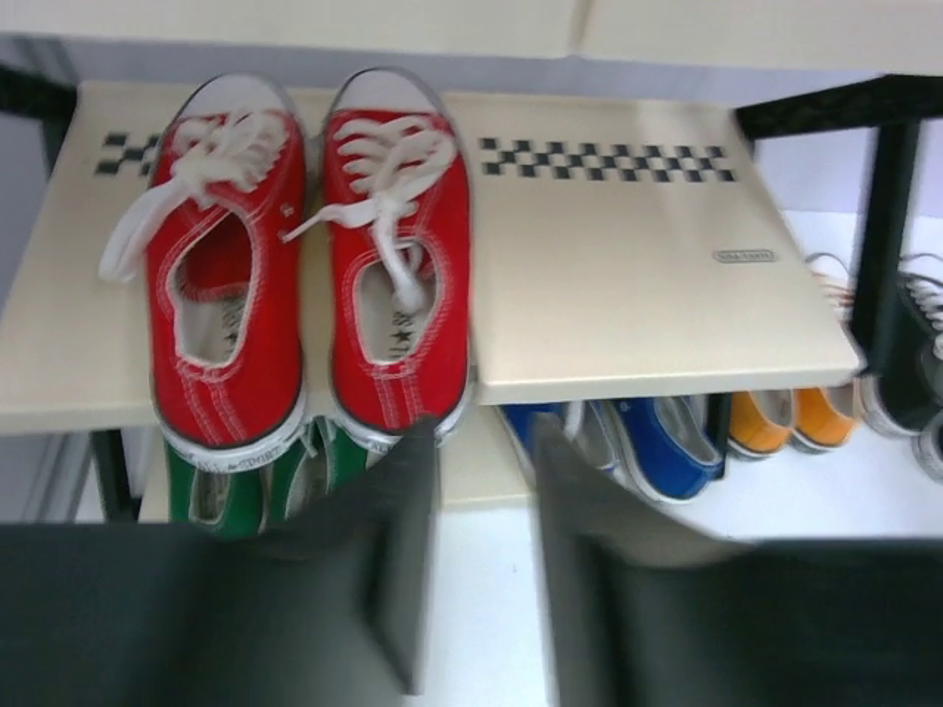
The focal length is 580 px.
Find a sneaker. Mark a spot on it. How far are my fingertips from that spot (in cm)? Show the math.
Where the fingertips would meet: at (482, 428), depth ≈ 14.9 cm
Sneaker: at (669, 457), depth ≈ 44.9 cm
Forward = object depth - fingertip depth = 44.9 - 14.9 = 30.0 cm
Right of the fingertips ≈ 14.8 cm
Down from the fingertips ≈ 6.1 cm
Distance = √(forward² + right² + down²) = √(30.0² + 14.8² + 6.1²) = 34.0 cm
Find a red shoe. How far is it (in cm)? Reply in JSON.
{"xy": [217, 209], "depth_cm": 25.0}
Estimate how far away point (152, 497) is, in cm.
43.7
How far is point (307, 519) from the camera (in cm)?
8.2
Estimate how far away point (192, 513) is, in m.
0.40
